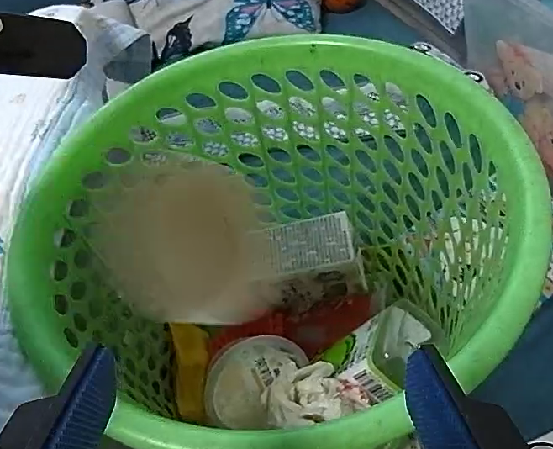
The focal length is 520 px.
Question: the depth at point (431, 118) in mm? Just the number.
Answer: 302

Question: Is point (314, 206) nearer to the camera than point (258, 413), or the other way round?
Answer: point (258, 413)

Question: Depth to point (7, 145), please. In mm, please. Just the number.
Answer: 319

